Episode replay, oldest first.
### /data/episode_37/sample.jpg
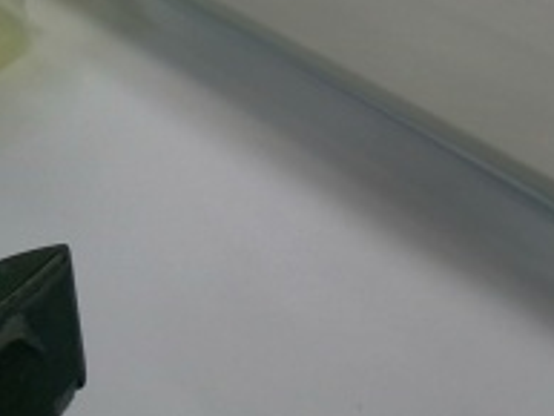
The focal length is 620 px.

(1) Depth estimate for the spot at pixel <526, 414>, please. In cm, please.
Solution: 18.6 cm
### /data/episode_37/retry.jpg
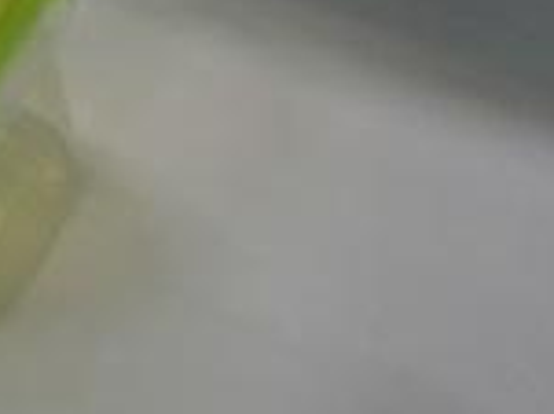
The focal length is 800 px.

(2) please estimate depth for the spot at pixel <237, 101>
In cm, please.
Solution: 20.5 cm
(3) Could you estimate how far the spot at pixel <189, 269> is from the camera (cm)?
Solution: 17.9 cm
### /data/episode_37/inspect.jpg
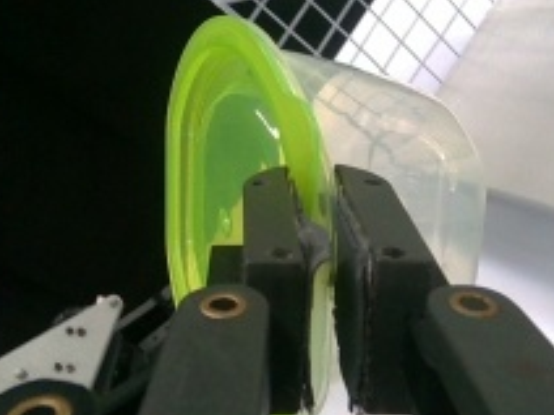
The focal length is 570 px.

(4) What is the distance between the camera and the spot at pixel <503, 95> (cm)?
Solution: 37.0 cm
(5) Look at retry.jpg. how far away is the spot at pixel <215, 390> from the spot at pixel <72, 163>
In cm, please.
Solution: 7.6 cm
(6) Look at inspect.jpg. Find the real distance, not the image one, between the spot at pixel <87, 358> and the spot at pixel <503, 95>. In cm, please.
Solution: 30.7 cm
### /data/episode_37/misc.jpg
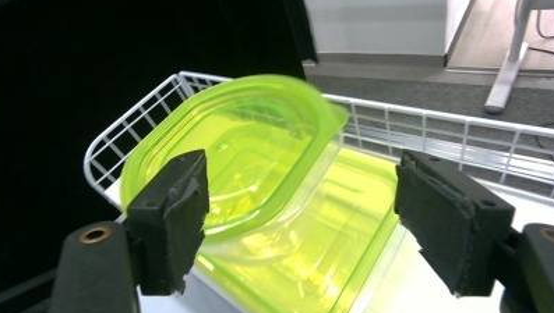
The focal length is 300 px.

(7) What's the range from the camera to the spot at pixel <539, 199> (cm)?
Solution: 18.5 cm
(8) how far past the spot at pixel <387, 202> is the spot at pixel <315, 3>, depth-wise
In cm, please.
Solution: 153.3 cm
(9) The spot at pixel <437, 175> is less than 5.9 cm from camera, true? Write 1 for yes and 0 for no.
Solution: 0
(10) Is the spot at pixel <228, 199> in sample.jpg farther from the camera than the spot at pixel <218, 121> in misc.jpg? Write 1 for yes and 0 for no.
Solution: 1
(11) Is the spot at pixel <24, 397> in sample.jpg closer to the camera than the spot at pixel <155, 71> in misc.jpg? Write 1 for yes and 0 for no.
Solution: 1
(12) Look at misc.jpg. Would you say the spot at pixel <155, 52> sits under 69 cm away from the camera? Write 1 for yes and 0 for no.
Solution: 0
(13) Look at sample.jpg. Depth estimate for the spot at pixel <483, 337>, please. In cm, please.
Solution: 20.4 cm
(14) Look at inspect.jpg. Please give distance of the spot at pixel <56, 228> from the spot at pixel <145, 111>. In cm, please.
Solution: 31.0 cm
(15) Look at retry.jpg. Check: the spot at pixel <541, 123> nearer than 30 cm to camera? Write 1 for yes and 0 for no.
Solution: 1
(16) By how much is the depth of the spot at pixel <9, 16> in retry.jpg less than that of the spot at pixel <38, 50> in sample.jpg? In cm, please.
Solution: 17.9 cm
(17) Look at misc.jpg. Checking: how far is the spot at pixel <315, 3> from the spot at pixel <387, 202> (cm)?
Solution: 178.2 cm
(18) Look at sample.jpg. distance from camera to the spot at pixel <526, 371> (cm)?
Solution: 19.5 cm
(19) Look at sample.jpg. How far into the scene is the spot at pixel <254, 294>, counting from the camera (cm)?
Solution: 22.5 cm
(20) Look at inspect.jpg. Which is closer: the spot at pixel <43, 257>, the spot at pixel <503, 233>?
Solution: The spot at pixel <503, 233>
